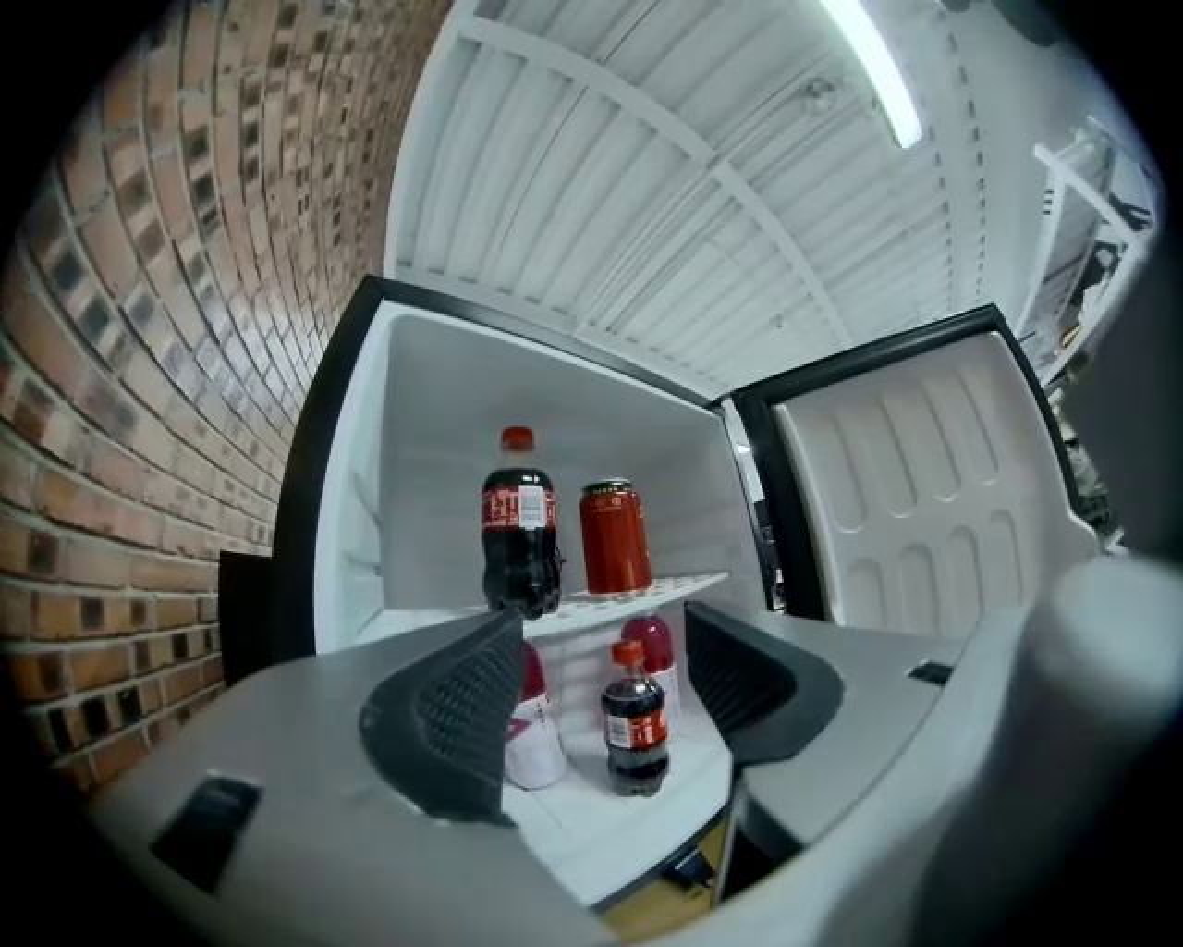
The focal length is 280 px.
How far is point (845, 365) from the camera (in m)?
0.25
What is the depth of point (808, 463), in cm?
26.3
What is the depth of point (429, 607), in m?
0.26
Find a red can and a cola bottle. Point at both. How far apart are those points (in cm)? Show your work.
Red can: pixel (614, 548), depth ≈ 25.7 cm
Cola bottle: pixel (520, 494), depth ≈ 20.6 cm
Gap across the image ≈ 9.3 cm
Depth gap = 25.7 - 20.6 = 5.1 cm
Total distance = √(gap across the image² + depth gap²) = √(9.3² + 5.1²) = 10.6 cm
